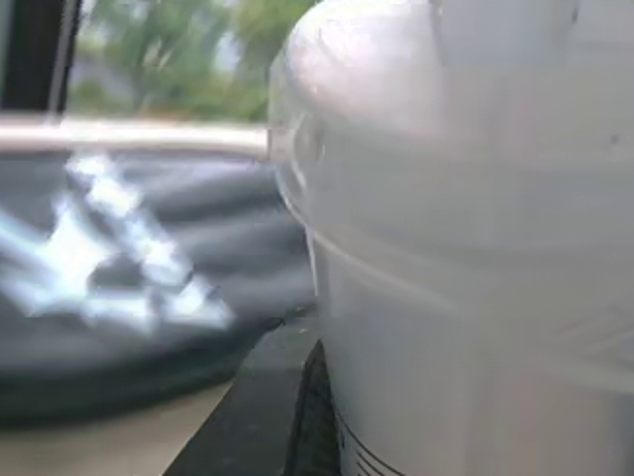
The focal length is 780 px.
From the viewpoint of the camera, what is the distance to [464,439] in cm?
6.8

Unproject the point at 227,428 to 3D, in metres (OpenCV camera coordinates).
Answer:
(-0.008, 0.018, 0.073)

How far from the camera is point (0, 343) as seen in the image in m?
0.335

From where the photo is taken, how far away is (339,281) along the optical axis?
0.069m

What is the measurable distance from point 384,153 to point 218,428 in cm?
3.0

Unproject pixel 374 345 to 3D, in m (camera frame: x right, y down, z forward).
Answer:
(0.005, 0.010, 0.069)

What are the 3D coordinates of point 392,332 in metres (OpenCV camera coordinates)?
(0.007, 0.008, 0.067)

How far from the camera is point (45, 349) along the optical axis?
0.341 metres

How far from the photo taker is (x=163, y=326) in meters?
0.375

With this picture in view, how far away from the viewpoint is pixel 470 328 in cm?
6.2

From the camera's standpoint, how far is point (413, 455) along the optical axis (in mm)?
72

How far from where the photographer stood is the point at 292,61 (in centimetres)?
7.5

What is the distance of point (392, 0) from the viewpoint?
8.0 cm
